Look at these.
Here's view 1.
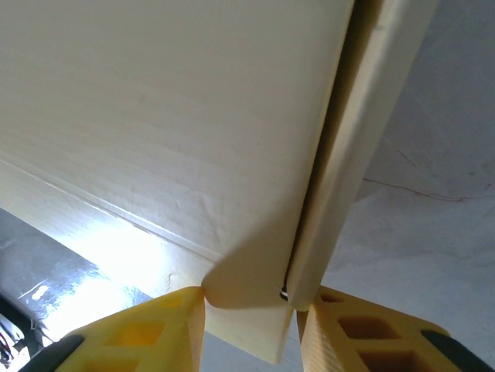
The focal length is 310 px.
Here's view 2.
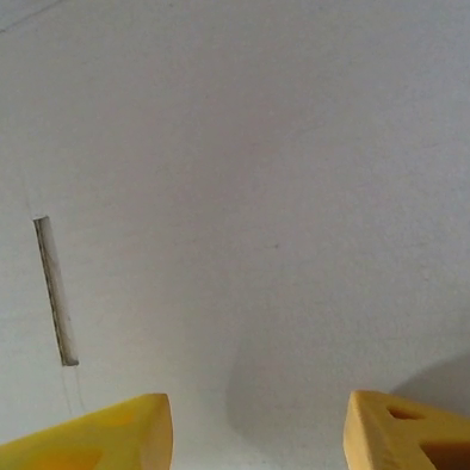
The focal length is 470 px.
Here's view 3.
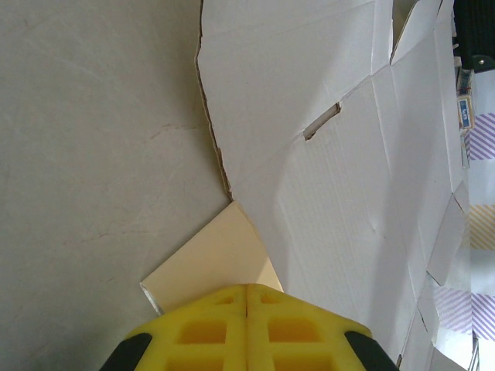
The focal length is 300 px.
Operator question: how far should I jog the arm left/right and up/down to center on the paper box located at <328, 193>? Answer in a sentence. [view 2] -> Shift it 0.5 in right and 1.6 in up.
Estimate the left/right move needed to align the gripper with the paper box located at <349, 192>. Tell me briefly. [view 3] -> Roughly 2.4 in right for the paper box located at <349, 192>.
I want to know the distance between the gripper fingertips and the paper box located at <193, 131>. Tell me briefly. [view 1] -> approx 2.2 in
